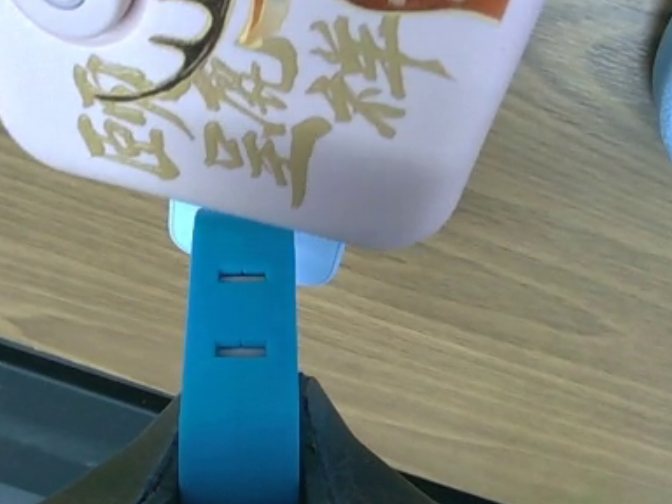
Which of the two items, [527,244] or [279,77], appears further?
[527,244]

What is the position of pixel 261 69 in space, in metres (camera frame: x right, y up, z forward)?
(-0.007, 0.017, 0.067)

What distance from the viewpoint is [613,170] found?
171 millimetres

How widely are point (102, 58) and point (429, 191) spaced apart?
36 mm

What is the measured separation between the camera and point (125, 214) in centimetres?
20.9

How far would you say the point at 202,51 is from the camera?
0.067m

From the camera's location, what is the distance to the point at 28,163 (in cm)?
20.2

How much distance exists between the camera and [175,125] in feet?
0.242

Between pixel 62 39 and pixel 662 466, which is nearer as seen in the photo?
pixel 62 39

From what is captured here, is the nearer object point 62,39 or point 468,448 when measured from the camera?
point 62,39

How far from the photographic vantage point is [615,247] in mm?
187

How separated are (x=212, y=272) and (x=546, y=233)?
11.1 cm

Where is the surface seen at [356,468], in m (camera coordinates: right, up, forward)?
(0.003, -0.030, 0.093)

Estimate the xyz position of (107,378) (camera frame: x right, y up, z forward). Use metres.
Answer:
(-0.095, -0.053, 0.279)

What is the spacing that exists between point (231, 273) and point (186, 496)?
0.034 metres

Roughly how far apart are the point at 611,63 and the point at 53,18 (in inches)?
4.83

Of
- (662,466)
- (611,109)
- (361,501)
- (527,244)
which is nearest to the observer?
(361,501)

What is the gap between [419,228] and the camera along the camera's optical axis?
0.079 m

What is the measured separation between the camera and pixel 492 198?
18.3 cm

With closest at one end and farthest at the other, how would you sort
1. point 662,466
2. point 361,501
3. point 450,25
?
point 450,25 → point 361,501 → point 662,466

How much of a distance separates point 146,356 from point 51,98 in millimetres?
201

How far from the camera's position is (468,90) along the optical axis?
65 mm

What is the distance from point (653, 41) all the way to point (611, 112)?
0.017 meters
